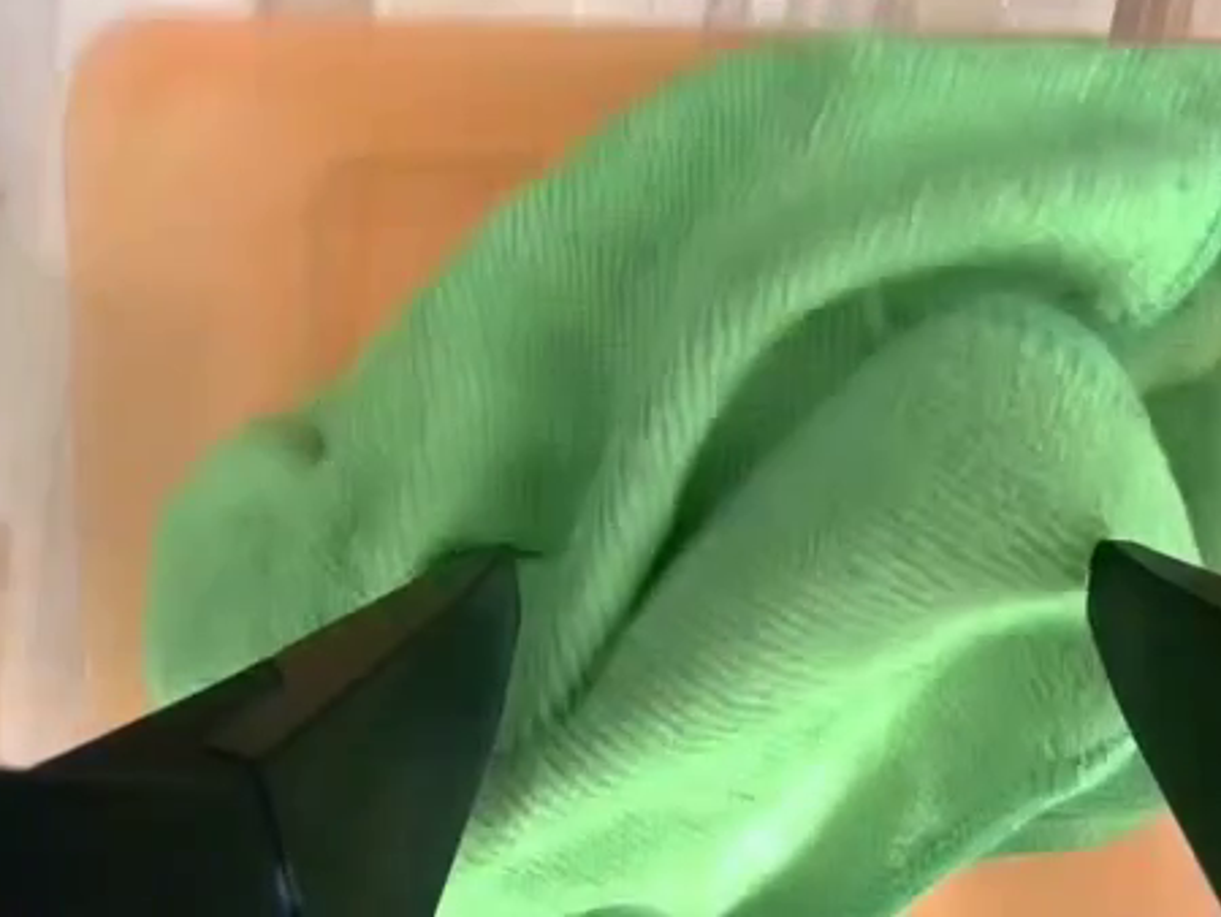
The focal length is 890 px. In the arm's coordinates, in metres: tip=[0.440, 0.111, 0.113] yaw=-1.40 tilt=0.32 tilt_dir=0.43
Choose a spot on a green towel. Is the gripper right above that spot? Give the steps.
Green towel: pixel (815, 364)
Spot straight below the gripper: (820, 583)
Gap right in the image ≈ -0.001 m
Gap up in the image ≈ 0.028 m
Image right, in the arm's axes = (cos(yaw), sin(yaw)) = (cos(-1.40), sin(-1.40)) = (0.170, -0.985)
Image up, in the arm's axes = (-sin(yaw), cos(yaw)) = (0.985, 0.170)
Move = gap right · image right + gap up · image up = -0.001 · (0.170, -0.985) + 0.028 · (0.985, 0.170) = (0.027, 0.006) m
Goal = tip + move = (0.440, 0.111) + (0.027, 0.006) = (0.467, 0.117) m
Length of the move = √(0.027² + 0.006²) = 0.028 m
Lined up (within 0.02 m)? 0.028 ≥ 0.02, so no
